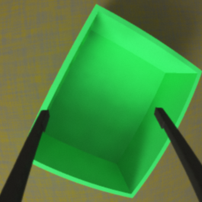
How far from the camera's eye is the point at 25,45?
22.2 centimetres

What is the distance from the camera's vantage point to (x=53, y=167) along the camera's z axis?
0.575 ft

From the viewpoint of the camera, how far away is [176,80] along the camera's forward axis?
0.221 metres

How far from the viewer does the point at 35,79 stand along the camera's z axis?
234mm

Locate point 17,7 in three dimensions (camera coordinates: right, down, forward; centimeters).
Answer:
(-13.2, -14.0, 20.9)

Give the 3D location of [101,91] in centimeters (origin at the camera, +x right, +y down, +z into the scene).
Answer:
(0.1, -1.4, 24.9)

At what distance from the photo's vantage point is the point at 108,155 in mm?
270

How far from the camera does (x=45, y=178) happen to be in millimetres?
265

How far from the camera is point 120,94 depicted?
0.254 meters

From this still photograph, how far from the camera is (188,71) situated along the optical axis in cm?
19.2

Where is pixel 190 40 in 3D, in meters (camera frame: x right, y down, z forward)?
(0.165, -0.103, 0.262)

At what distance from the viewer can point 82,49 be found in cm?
23.4
